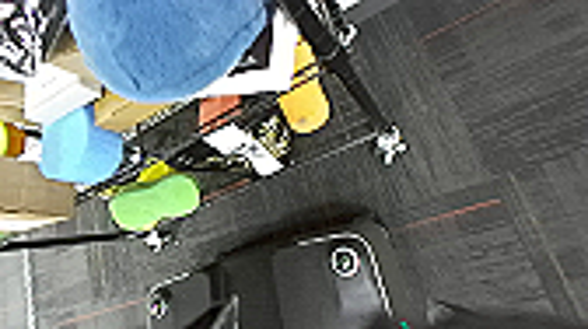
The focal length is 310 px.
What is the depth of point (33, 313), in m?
1.470
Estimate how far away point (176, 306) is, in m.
0.793
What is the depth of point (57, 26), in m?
0.315
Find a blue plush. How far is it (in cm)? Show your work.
Location: (159, 47)
Edge pixels: (82, 50), (243, 50)
Size in the image = 243 − 82 = 161 px
Real size ≈ 11.7 cm
Distance from the camera = focal length × real size ÷ size in the image = 310 × 11.7 ÷ 161 = 22.5 cm
